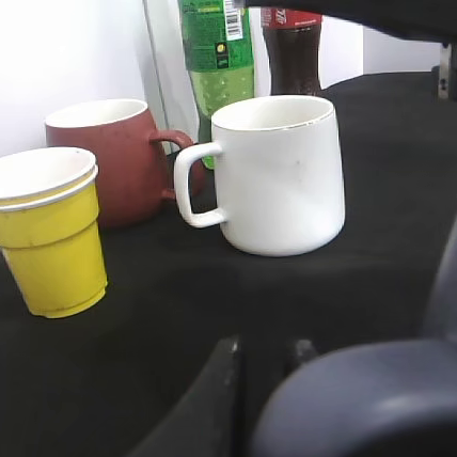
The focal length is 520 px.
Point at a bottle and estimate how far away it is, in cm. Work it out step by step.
Pixel: (290, 31)
Opposite edges: (268, 51), (318, 51)
Span in the image = 318 − 268 = 50 px
Actual span ≈ 5.2 cm
Distance from the camera = focal length × actual span ÷ span in the image = 520 × 5.2 ÷ 50 = 54.1 cm
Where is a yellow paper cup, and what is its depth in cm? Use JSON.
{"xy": [34, 200], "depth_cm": 26.9}
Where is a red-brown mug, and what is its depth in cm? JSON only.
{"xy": [115, 128], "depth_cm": 37.9}
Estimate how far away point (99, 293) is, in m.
0.317
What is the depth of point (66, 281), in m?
0.298
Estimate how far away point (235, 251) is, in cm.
35.3
